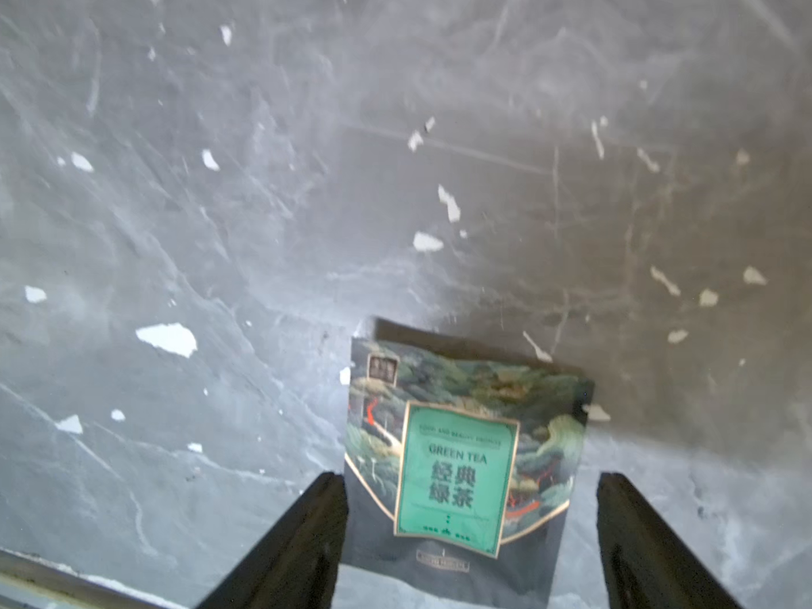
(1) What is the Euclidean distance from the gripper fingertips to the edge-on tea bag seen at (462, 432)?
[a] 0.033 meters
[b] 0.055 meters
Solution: a
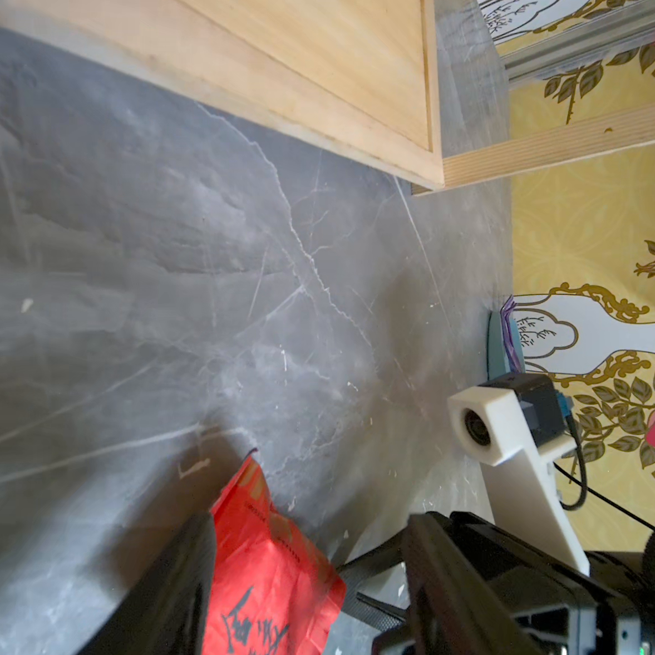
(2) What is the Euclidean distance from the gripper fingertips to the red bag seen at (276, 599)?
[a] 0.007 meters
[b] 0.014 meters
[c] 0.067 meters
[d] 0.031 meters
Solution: c
